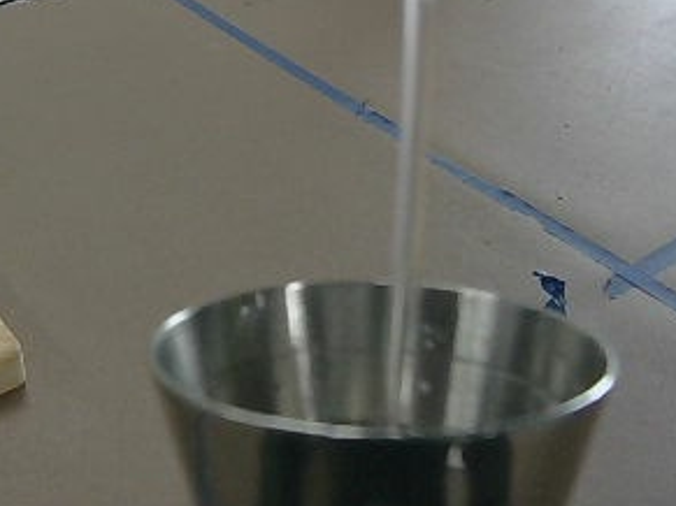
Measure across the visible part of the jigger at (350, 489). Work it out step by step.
Actual span ≈ 6.3 cm
Edge pixels: (193, 489), (570, 489)
Span in the image = 570 − 193 = 377 px
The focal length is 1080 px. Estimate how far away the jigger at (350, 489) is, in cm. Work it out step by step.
Distance = focal length × actual span / span in the image = 1080 × 6.3 / 377 = 18.0 cm
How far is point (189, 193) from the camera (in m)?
0.498
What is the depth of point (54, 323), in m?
0.415
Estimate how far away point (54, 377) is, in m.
0.390
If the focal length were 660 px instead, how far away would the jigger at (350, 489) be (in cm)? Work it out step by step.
Distance = focal length × actual span / span in the image = 660 × 6.3 / 377 = 11.0 cm
